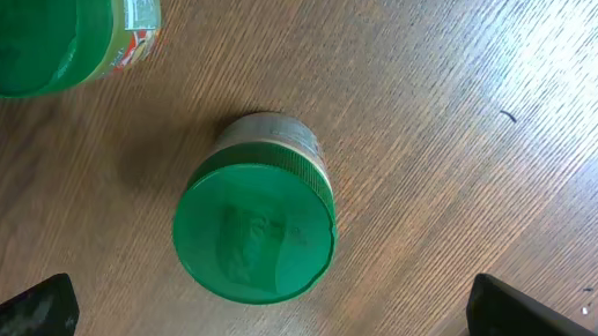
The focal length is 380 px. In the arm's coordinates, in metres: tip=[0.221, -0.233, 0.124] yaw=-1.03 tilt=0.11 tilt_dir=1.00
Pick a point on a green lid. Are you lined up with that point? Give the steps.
Green lid: pixel (255, 231)
Going straight down, the gripper lands at: (283, 204)
Gap right in the image ≈ -0.011 m
Gap up in the image ≈ -0.012 m
Image right, in the arm's axes = (cos(yaw), sin(yaw)) = (cos(-1.03), sin(-1.03)) = (0.515, -0.857)
Image up, in the arm's axes = (-sin(yaw), cos(yaw)) = (0.857, 0.515)
Move = gap right × image right + gap up × image up = -0.011 × (0.515, -0.857) + (-0.012) × (0.857, 0.515) = (-0.016, 0.003) m
Target = tip + move = (0.221, -0.233) + (-0.016, 0.003) = (0.205, -0.230) m
Length of the move = √((-0.016)² + 0.003²) = 0.016 m
Lined up (within 0.02 m)? 0.016 < 0.02, so yes
